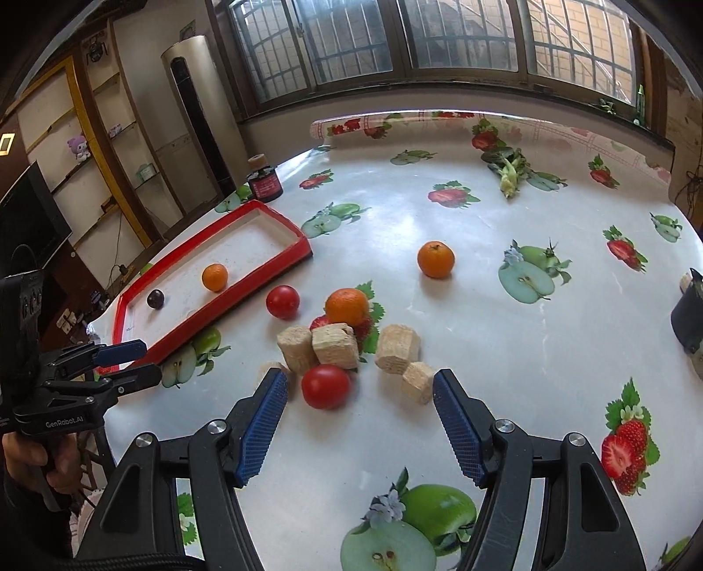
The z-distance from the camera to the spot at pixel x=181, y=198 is 173.5 cm.
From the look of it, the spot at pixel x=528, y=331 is 19.1 cm from the camera.
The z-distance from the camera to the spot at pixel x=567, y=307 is 19.4 cm.
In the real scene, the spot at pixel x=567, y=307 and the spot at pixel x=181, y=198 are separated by 239.7 cm, point to point.
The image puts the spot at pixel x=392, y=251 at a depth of 29.1 cm.
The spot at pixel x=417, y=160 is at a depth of 46.9 cm.
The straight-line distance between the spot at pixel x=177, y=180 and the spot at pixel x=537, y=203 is 235.2 cm.
